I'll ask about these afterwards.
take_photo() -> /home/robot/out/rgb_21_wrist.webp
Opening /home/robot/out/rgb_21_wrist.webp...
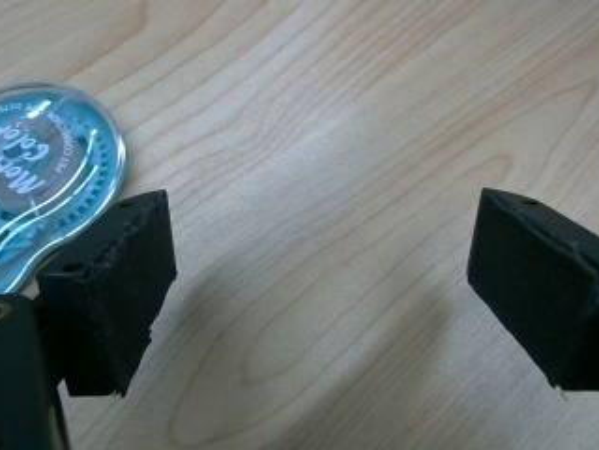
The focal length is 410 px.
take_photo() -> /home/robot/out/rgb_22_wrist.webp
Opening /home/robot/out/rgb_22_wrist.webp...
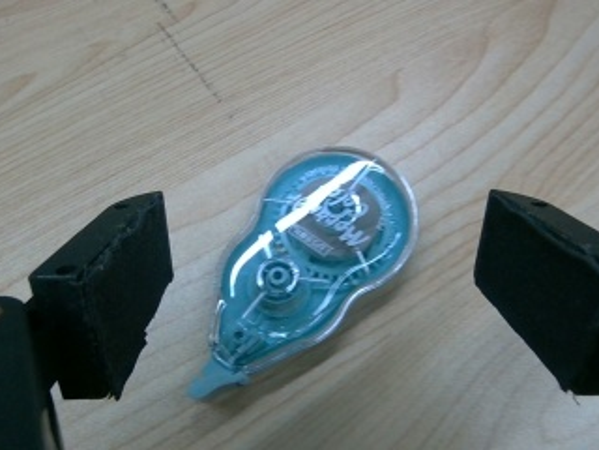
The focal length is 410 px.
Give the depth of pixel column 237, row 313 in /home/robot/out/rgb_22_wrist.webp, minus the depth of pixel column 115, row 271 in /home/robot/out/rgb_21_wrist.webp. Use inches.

1.8 in

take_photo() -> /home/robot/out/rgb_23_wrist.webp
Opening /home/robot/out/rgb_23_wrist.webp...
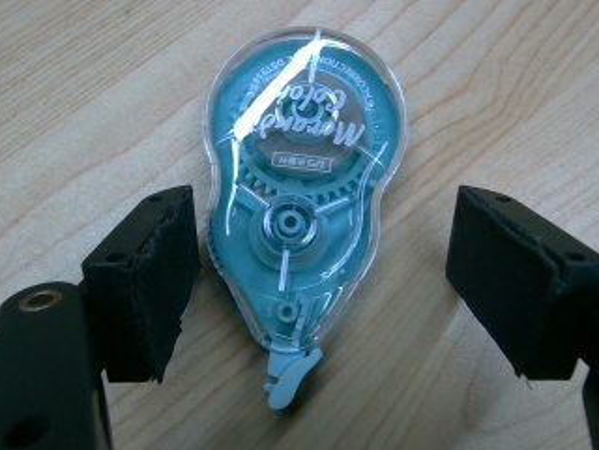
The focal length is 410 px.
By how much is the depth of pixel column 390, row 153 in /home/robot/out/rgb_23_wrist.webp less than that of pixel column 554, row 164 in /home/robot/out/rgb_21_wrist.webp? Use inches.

1.4 in

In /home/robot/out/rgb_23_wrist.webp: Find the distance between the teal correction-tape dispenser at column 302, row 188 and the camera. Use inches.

3.8 in

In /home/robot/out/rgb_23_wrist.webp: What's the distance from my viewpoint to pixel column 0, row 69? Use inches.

4.6 in

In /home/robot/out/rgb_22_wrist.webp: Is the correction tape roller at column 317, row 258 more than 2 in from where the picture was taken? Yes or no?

Yes

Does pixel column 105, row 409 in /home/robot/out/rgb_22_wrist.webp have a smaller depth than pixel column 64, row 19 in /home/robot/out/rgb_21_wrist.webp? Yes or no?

Yes

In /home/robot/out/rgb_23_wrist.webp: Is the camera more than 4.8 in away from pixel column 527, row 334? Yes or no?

No

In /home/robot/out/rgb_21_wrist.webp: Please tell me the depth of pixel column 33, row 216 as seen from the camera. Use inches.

4.1 in

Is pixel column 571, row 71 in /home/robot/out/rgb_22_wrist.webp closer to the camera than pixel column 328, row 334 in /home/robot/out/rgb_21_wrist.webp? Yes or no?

No

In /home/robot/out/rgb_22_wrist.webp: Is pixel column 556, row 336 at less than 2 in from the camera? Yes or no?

No

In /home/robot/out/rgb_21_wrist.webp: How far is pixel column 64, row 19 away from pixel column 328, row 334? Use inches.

5.7 in

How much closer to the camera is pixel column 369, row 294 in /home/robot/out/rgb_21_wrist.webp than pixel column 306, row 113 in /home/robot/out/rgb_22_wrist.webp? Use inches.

2.1 in

